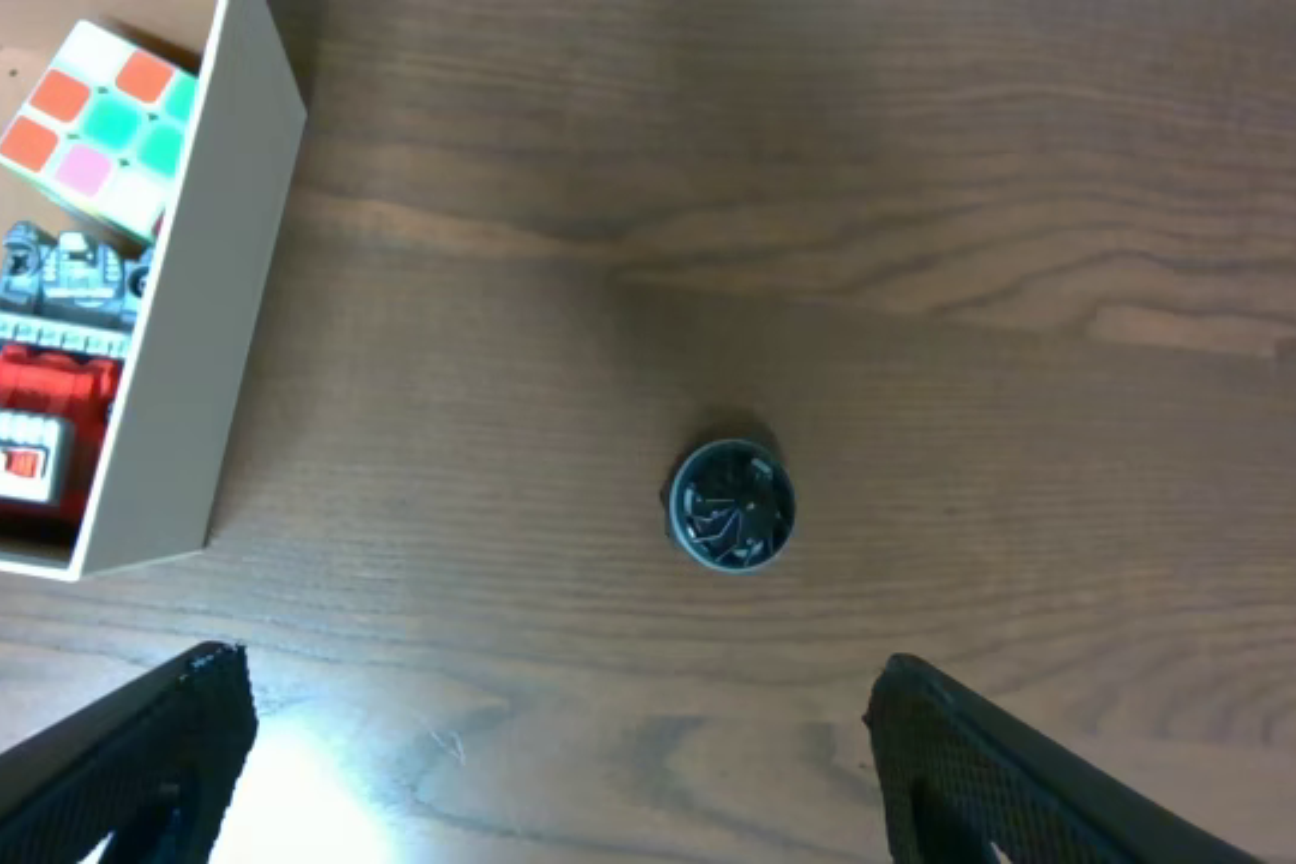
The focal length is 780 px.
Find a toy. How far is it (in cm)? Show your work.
Pixel: (92, 142)
Edges: (67, 206), (145, 51)
Size in the image = sqrt((145 - 67)^2 + (206 - 51)^2) = 174 px
True size: about 5.8 cm
Depth = focal length * true size / size in the image = 780 * 5.8 / 174 = 26.0 cm
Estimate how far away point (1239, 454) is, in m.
0.366
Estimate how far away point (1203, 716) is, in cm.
35.0
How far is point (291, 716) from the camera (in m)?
0.299
